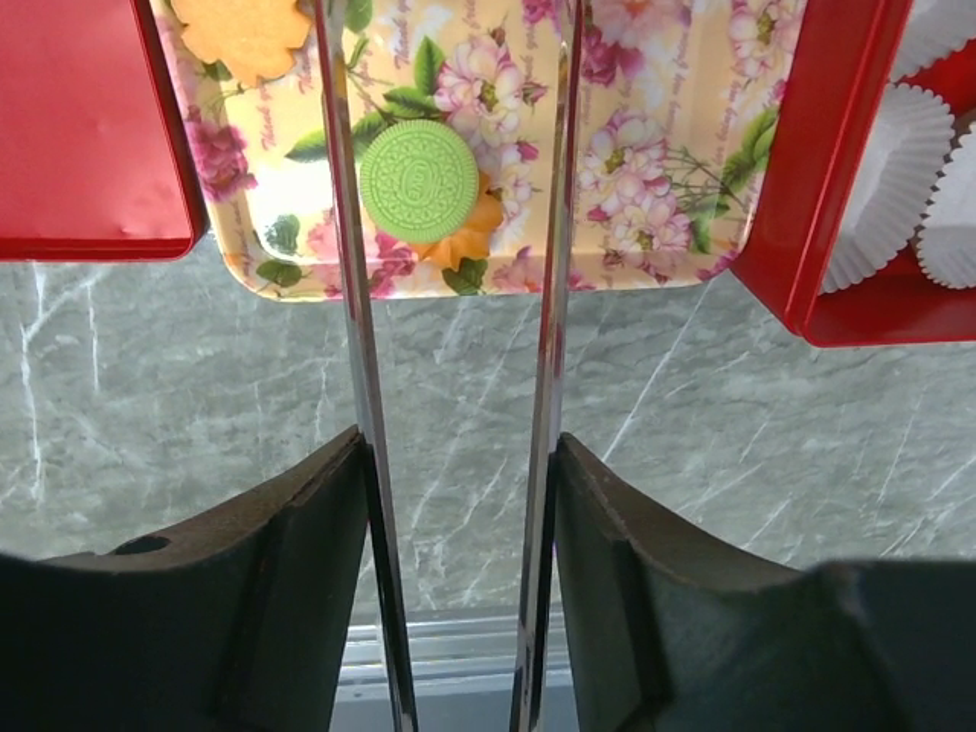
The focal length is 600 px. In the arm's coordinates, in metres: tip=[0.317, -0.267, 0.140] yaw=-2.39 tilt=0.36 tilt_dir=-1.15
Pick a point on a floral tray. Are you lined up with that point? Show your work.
Floral tray: pixel (682, 87)
Spot straight below the gripper: (441, 267)
Error right in the image ≈ 0.093 m
Error up in the image ≈ 0.068 m
Image right, in the arm's axes = (cos(yaw), sin(yaw)) = (cos(-2.39), sin(-2.39)) = (-0.731, -0.683)
Image up, in the arm's axes = (-sin(yaw), cos(yaw)) = (0.683, -0.731)
Move = error right * image right + error up * image up = 0.093 * (-0.731, -0.683) + 0.068 * (0.683, -0.731) = (-0.022, -0.113) m
Target = tip + move = (0.317, -0.267) + (-0.022, -0.113) = (0.295, -0.380) m
Length of the move = sqrt((-0.022)^2 + (-0.113)^2) = 0.115 m
Lined up (within 0.02 m)? 0.115 >= 0.02, so no
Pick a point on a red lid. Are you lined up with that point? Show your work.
Red lid: pixel (96, 168)
Spot straight below the gripper: (441, 267)
Error right in the image ≈ -0.130 m
Error up in the image ≈ 0.041 m
Image right, in the arm's axes = (cos(yaw), sin(yaw)) = (cos(-2.39), sin(-2.39)) = (-0.731, -0.683)
Image up, in the arm's axes = (-sin(yaw), cos(yaw)) = (0.683, -0.731)
Move = error right * image right + error up * image up = -0.130 * (-0.731, -0.683) + 0.041 * (0.683, -0.731) = (0.123, 0.059) m
Target = tip + move = (0.317, -0.267) + (0.123, 0.059) = (0.440, -0.208) m
Length of the move = sqrt(0.123^2 + 0.059^2) = 0.136 m
Lined up (within 0.02 m)? 0.136 >= 0.02, so no
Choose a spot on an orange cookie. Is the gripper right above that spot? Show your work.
Orange cookie: pixel (246, 34)
Spot straight below the gripper: (441, 267)
Error right in the image ≈ -0.061 m
Error up in the image ≈ 0.086 m
Image right, in the arm's axes = (cos(yaw), sin(yaw)) = (cos(-2.39), sin(-2.39)) = (-0.731, -0.683)
Image up, in the arm's axes = (-sin(yaw), cos(yaw)) = (0.683, -0.731)
Move = error right * image right + error up * image up = -0.061 * (-0.731, -0.683) + 0.086 * (0.683, -0.731) = (0.103, -0.021) m
Target = tip + move = (0.317, -0.267) + (0.103, -0.021) = (0.420, -0.288) m
Length of the move = sqrt(0.103^2 + (-0.021)^2) = 0.105 m
Lined up (within 0.02 m)? 0.105 >= 0.02, so no
